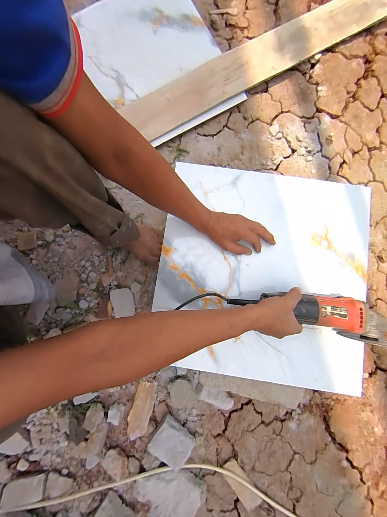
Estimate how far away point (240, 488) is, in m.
0.513
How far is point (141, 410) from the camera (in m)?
0.538
